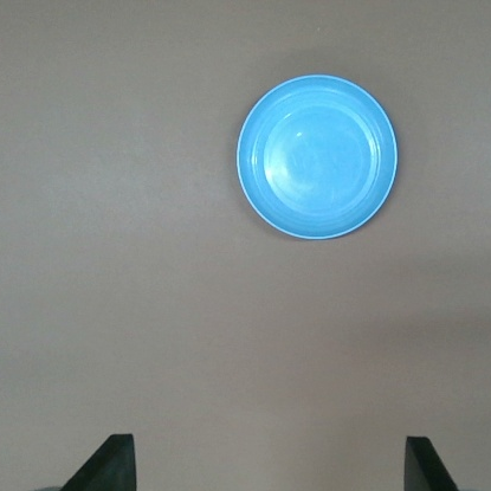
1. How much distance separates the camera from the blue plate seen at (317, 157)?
The depth is 586 mm.
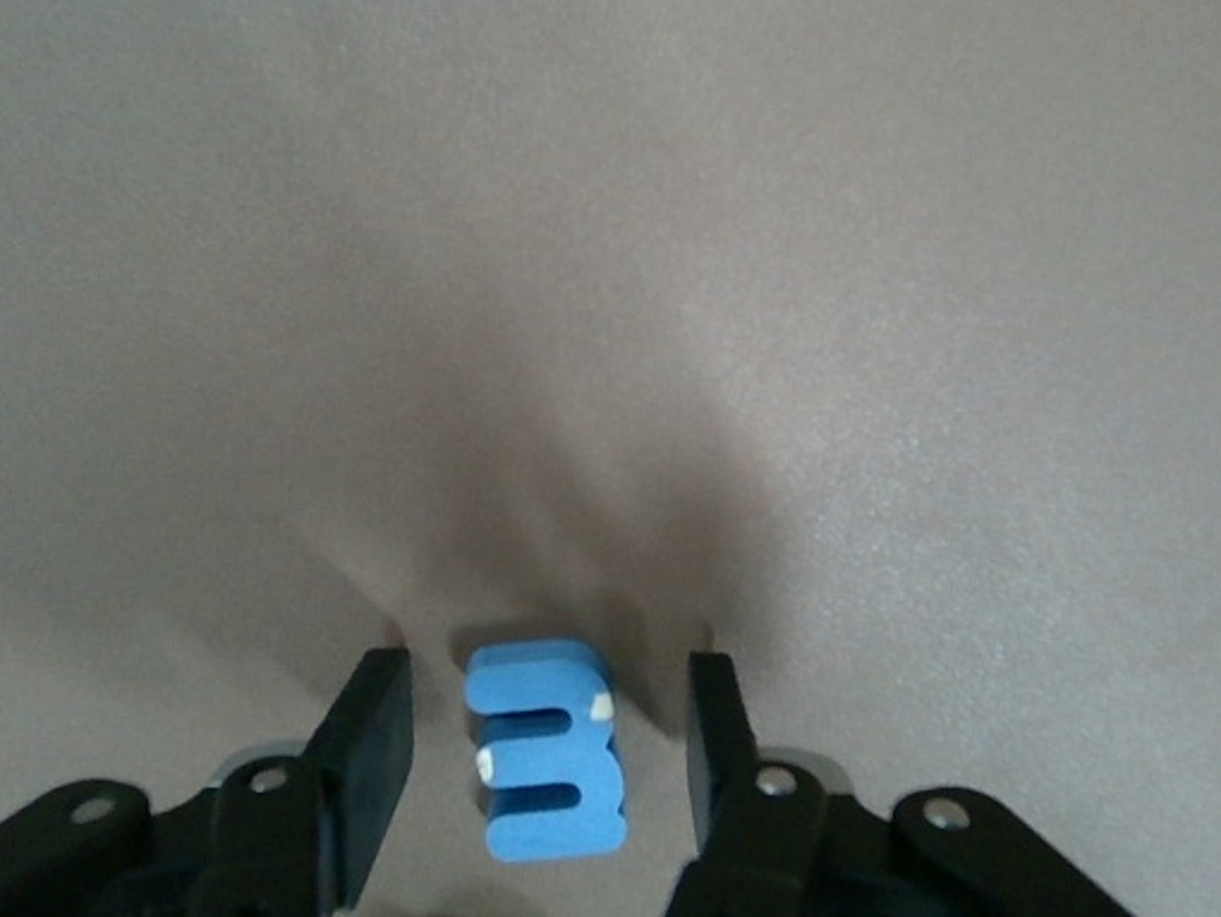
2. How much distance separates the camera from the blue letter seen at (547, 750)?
The depth is 148 mm.
